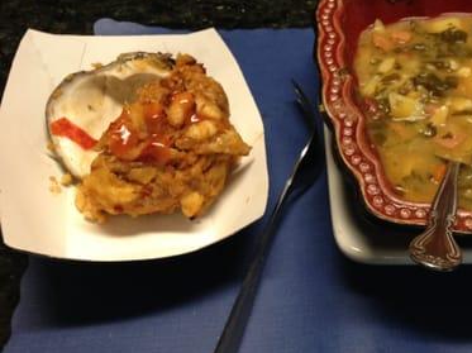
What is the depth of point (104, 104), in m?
0.475
